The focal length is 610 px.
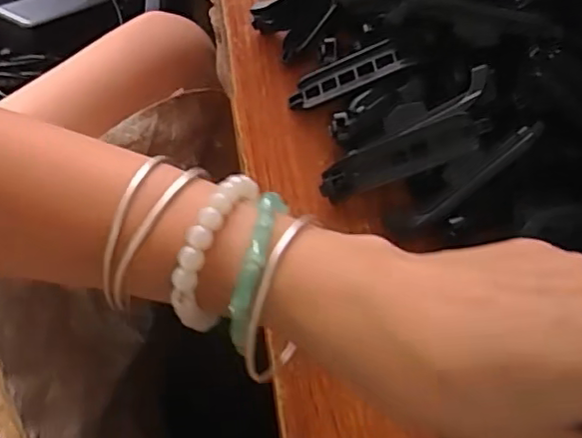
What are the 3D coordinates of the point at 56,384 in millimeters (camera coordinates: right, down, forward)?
(-129, 91, 338)

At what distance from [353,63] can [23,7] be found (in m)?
0.502

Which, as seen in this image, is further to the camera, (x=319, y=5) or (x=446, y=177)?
(x=319, y=5)

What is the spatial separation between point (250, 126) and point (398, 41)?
3.21 inches

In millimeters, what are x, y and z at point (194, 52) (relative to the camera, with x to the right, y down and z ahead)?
(-74, -127, 464)

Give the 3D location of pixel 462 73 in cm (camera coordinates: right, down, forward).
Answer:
(7.6, -6.4, 27.0)

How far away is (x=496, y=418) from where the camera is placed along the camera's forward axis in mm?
178

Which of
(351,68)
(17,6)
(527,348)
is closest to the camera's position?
(527,348)

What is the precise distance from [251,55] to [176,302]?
0.160 metres

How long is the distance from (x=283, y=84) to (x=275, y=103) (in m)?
0.011

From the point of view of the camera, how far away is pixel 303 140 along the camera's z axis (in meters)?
0.297

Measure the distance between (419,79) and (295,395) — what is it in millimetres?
148

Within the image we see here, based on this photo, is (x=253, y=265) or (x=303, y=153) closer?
(x=253, y=265)

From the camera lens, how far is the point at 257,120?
0.303m

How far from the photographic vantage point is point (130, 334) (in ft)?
1.355

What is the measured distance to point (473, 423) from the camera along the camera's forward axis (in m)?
0.180

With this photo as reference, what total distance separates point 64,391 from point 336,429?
0.172 metres

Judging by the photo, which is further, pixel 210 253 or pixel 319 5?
pixel 319 5

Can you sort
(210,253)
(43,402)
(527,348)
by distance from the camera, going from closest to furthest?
1. (527,348)
2. (210,253)
3. (43,402)

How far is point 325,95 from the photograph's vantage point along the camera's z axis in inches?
11.44

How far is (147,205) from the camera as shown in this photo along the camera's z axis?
0.210m

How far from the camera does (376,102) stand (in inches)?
10.96

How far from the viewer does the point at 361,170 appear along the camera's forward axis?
26.9 centimetres
